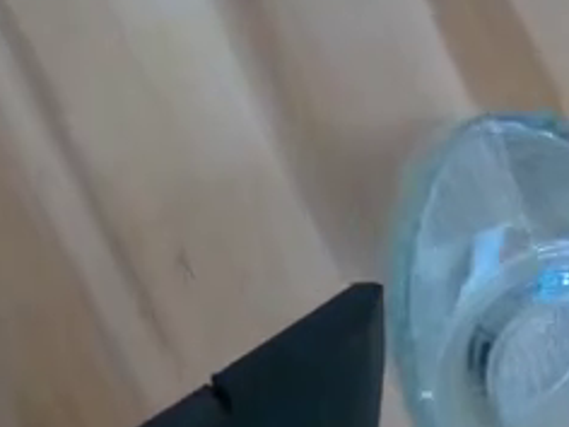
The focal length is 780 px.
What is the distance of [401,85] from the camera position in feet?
0.54

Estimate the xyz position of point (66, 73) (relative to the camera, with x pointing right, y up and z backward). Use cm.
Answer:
(-4.6, 3.1, -18.4)

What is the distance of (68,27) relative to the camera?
0.18m

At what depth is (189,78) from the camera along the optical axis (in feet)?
0.58

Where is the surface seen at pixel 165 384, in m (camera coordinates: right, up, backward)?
(-0.026, -0.039, -0.193)

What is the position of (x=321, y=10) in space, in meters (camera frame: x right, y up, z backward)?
(0.008, 0.043, -0.166)

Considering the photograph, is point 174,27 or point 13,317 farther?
point 13,317

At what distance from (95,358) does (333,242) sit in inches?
2.48

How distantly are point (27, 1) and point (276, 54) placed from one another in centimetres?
5.5

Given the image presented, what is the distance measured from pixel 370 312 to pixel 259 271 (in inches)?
3.49

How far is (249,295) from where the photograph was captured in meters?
0.18

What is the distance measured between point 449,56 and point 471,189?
0.03 m

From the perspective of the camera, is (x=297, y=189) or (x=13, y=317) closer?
(x=297, y=189)

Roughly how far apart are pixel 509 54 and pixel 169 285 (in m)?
0.09

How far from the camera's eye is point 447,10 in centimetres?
15.8

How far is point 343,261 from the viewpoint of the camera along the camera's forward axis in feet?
0.58

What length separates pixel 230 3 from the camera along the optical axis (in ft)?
0.56

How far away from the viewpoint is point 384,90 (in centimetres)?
16.5

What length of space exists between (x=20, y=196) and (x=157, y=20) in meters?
0.05

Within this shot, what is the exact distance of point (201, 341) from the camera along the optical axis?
188 millimetres
